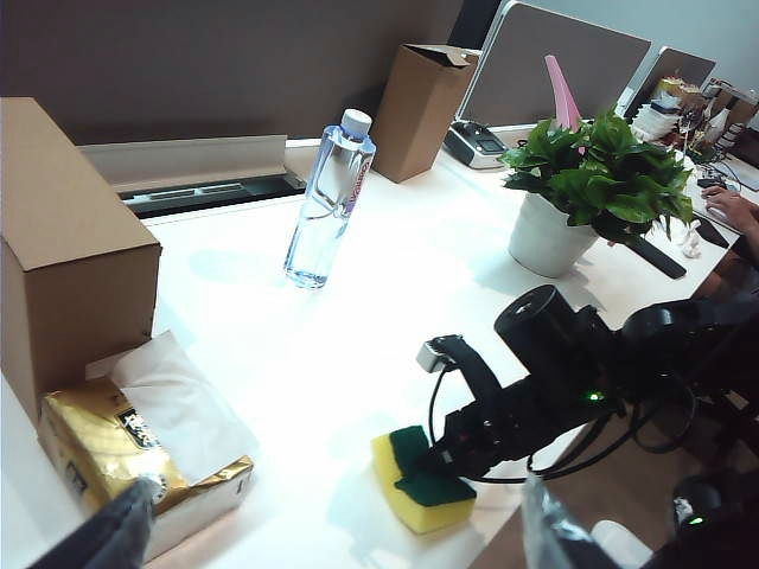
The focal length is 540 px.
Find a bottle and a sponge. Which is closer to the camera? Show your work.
Bottle: pixel (329, 202), depth ≈ 63.2 cm
Sponge: pixel (423, 486), depth ≈ 49.0 cm
Depths: 49.0 < 63.2
Closer: sponge
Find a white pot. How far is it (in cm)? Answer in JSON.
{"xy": [546, 240], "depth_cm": 91.6}
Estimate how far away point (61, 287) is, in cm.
36.3
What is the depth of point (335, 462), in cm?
51.2
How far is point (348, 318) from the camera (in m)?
0.69
